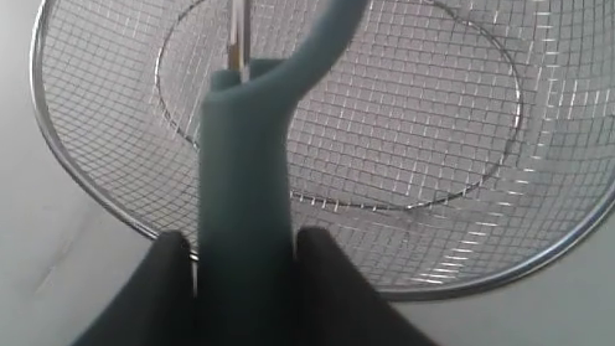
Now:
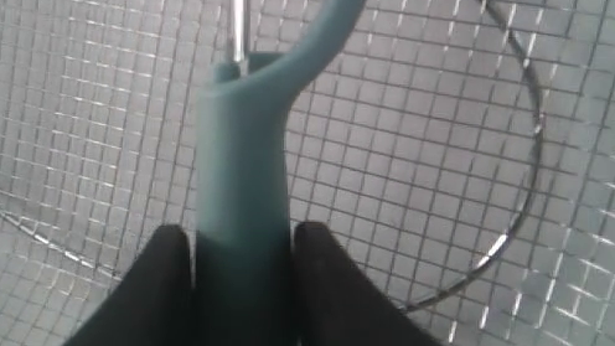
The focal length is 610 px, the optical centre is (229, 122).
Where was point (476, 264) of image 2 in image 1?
[481, 186]
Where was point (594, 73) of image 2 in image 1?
[541, 87]
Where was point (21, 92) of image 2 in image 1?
hidden
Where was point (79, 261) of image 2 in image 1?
hidden
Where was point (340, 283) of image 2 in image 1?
on the gripper
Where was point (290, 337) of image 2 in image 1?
on the gripper
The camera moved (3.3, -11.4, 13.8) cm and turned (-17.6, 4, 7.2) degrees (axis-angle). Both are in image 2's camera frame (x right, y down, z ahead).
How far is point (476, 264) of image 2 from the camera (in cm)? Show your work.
Match in image 1: (481, 186)
Lens distortion: small
Corrected for the turn = (481, 186) rotated by (17.6, -4, -7.2) degrees = (432, -32)
Parallax in y = -32 − 264 = -296 px
Pixels from centre = -32 − 122 = -154 px
Depth = (focal length × move down − pixels from centre × move ahead) ÷ parallax = (610 × (-11.4) − (-154) × 13.8) ÷ (-296) = (-6954 − (-2125.2)) ÷ (-296) = -4828.8 ÷ (-296) = 16.3 cm
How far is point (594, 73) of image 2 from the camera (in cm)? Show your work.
Match in image 1: (541, 87)
Lens distortion: small
Corrected for the turn = (541, 87) rotated by (17.6, -4, -7.2) degrees = (491, -145)
Parallax in y = -145 − 73 = -218 px
Pixels from centre = -145 − 122 = -267 px
Depth = (focal length × move down − pixels from centre × move ahead) ÷ parallax = (610 × (-11.4) − (-267) × 13.8) ÷ (-218) = (-6954 − (-3684.6)) ÷ (-218) = -3269.4 ÷ (-218) = 15.0 cm
